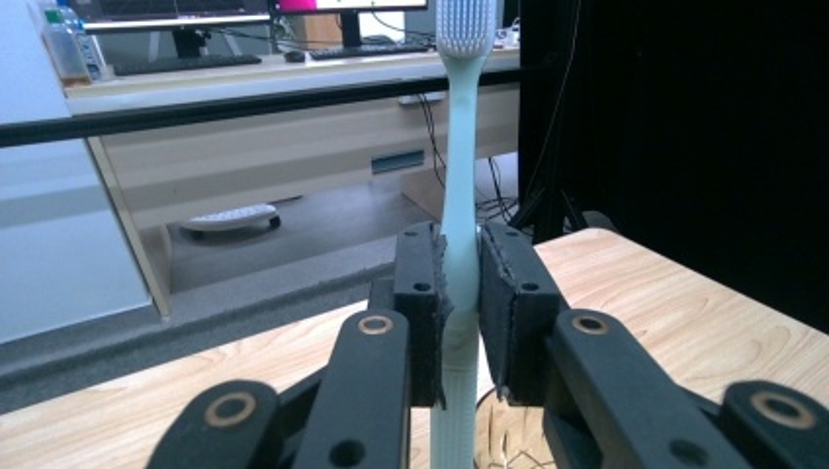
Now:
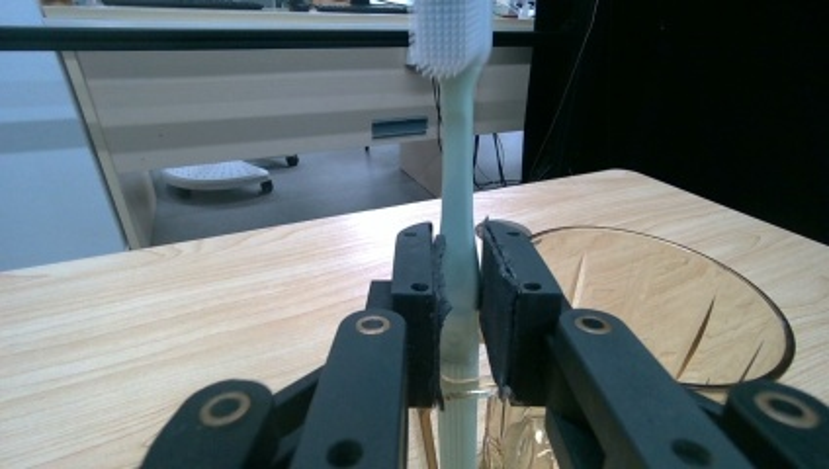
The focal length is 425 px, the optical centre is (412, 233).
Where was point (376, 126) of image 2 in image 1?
[375, 162]
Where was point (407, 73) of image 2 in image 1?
[401, 110]
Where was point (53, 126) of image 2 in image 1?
[78, 193]
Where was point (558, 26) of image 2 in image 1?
[540, 59]
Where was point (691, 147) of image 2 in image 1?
[675, 165]
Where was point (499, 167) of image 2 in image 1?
[496, 187]
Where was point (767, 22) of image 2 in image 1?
[734, 50]
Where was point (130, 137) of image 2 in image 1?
[147, 196]
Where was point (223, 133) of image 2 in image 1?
[233, 183]
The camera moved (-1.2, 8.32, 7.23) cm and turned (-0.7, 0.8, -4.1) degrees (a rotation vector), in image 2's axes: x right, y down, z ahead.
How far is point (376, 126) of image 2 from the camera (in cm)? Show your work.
Match in image 1: (375, 162)
Lens distortion: small
Without the rotation = (375, 162) rotated by (0.7, -0.8, 4.1) degrees = (374, 154)
Shift in y = 154 - 126 = 28 px
Pixels from centre = 154 - 233 = -79 px
Depth = (focal length * move down - pixels from centre * move ahead) / shift = (425 * 8.32 - (-79) * 7.23) / 28 = (3536 - (-571.17)) / 28 = 4107.17 / 28 = 146.7 cm
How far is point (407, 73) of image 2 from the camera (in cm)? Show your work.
Match in image 1: (401, 110)
Lens distortion: small
Without the rotation = (401, 110) rotated by (0.7, -0.8, 4.1) degrees = (404, 104)
Shift in y = 104 - 73 = 31 px
Pixels from centre = 104 - 233 = -129 px
Depth = (focal length * move down - pixels from centre * move ahead) / shift = (425 * 8.32 - (-129) * 7.23) / 31 = (3536 - (-932.67)) / 31 = 4468.67 / 31 = 144.2 cm
